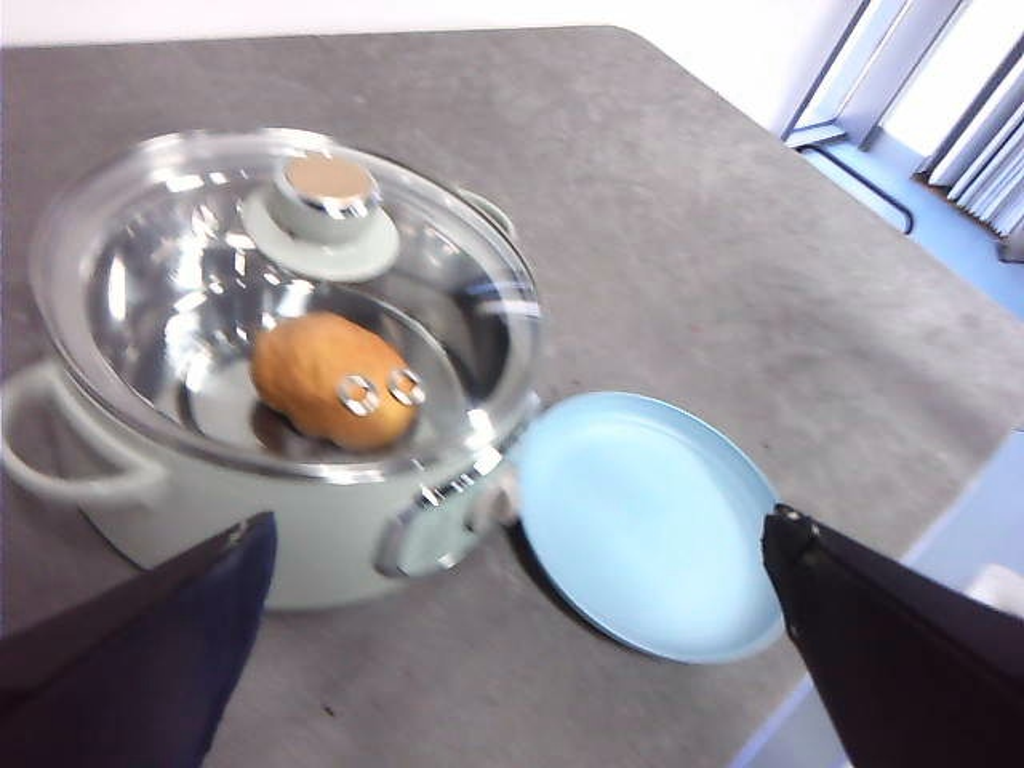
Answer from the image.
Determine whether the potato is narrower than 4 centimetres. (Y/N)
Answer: N
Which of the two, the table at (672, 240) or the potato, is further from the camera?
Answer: The table sits farther back.
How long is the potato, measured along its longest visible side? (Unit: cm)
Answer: Looks like 10 centimetres.
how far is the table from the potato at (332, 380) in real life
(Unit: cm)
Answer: roughly 49 centimetres
